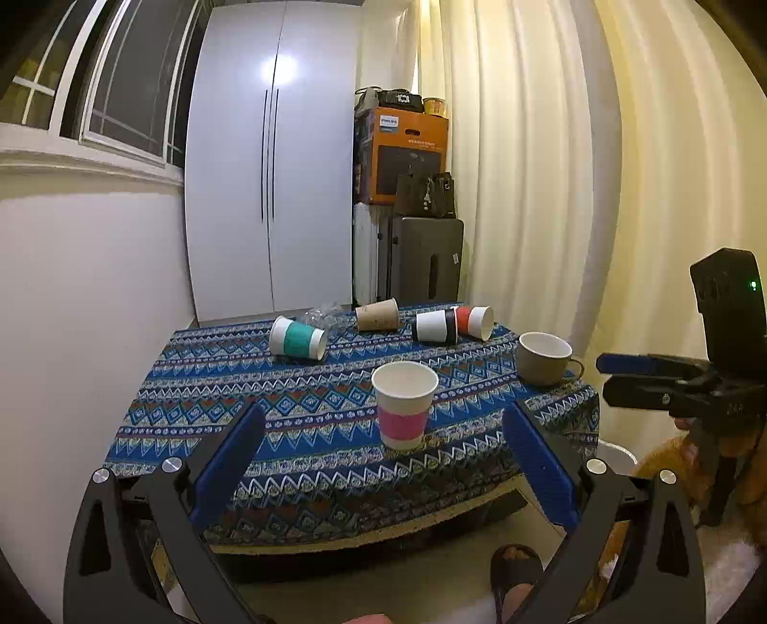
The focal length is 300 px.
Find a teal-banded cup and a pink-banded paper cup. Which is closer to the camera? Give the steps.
Teal-banded cup: pixel (294, 339), depth ~ 50.6 cm
Pink-banded paper cup: pixel (406, 386), depth ~ 35.1 cm
Compare the depths: 35.1 < 50.6
Closer to the camera: pink-banded paper cup
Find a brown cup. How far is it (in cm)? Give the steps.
Pixel: (382, 315)
Opposite edges: (357, 317), (398, 313)
Size in pixels = sqrt((398 - 357)**2 + (317 - 313)**2) = 41 px
Actual size ~ 8.9 cm
Distance from the camera = focal length * actual size / size in pixels = 300 * 8.9 / 41 = 65.1 cm
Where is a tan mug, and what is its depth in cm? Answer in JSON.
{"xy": [541, 356], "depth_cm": 42.4}
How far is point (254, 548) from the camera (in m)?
0.27
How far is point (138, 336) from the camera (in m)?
0.83
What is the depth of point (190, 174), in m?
1.25
